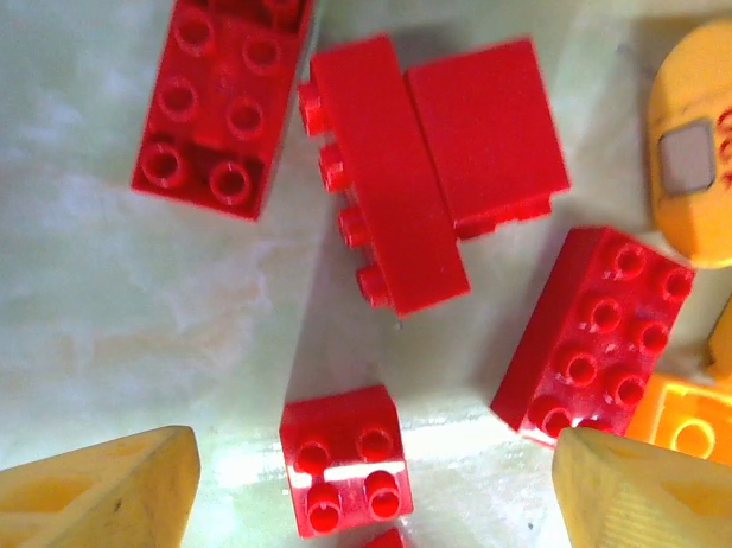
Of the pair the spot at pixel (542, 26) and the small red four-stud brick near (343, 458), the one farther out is the spot at pixel (542, 26).
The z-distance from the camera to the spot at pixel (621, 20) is 14.4 cm.
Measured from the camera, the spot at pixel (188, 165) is 11.2 cm away.
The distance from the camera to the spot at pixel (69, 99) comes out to 12.8 cm.
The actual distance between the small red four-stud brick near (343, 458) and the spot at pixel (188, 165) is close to 8.3 cm.
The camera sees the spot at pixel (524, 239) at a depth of 14.5 cm.
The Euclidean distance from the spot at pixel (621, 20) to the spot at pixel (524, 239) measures 7.5 cm.
